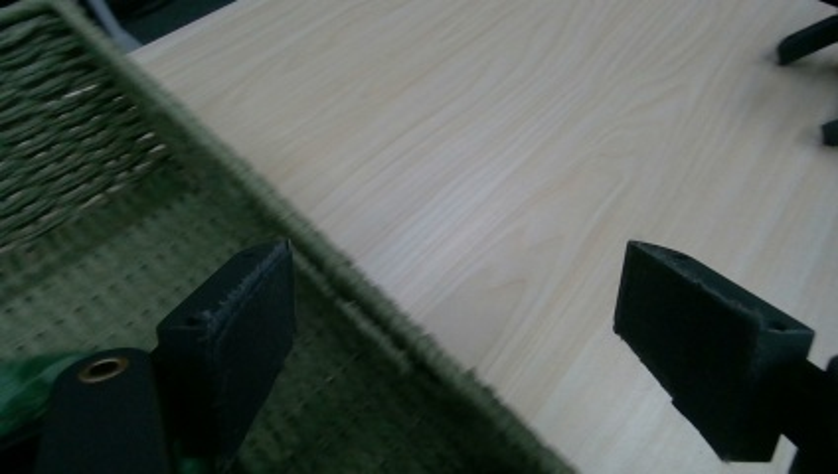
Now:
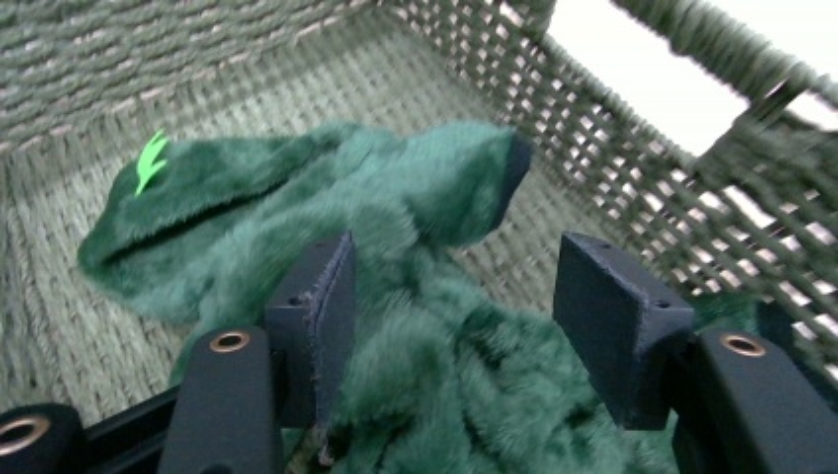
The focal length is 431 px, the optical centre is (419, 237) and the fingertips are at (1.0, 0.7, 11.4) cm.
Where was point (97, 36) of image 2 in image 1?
out of view
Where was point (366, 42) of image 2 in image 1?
[155, 208]
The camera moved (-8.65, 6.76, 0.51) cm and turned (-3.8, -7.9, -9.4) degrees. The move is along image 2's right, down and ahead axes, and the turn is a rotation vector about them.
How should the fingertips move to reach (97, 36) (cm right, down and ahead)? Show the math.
In image 1: out of view, so can't triangulate
Estimated depth: about 22.1 cm
Right of the camera: about -16.7 cm
Down from the camera: about -10.4 cm
From the fingertips = (right, down, depth) - fingertips = (-16.7, -10.4, 22.1) - (1.0, 0.7, 11.4) = (-17.7, -11.1, 10.7) cm
Between the fingers? no
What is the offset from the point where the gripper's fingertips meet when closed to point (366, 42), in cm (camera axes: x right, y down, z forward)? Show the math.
In image 1: (155, 208)
Lens distortion: small
Without the rotation = (155, 208) rotated by (3.8, 7.9, 9.4) degrees = (238, 147)
Parallax in x = 238 - 366 = -128 px
Pixels from centre = 238 - 419 = -181 px
Depth = (focal length * move right - pixels from centre * move ahead) / parallax = (431 * (-8.65) - (-181) * 0.51) / (-128) = (-3728.15 - (-92.31)) / (-128) = -3635.84 / (-128) = 28.4 cm
Right of the camera: about -3.5 cm
Down from the camera: about -13.0 cm
From the fingertips = (right, down, depth) - fingertips = (-3.5, -13.0, 28.4) - (1.0, 0.7, 11.4) = (-4.5, -13.7, 17.0) cm
Between the fingers? no
